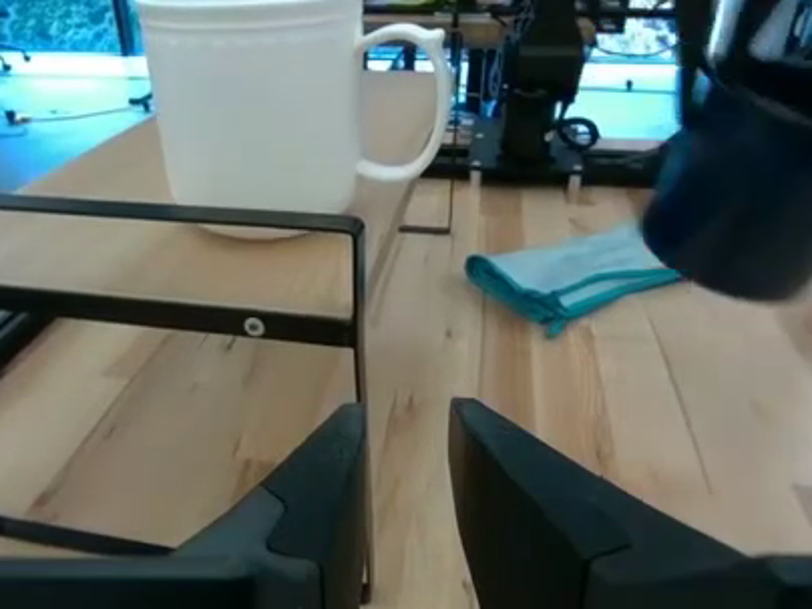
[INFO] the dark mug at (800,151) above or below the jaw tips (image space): above
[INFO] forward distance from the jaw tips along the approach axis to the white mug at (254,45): 14 centimeters
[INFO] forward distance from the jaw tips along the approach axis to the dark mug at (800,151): 16 centimeters
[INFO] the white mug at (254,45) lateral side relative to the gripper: left
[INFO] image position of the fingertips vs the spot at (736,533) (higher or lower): higher
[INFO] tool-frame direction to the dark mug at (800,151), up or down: up
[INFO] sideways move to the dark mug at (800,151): right 17 centimeters
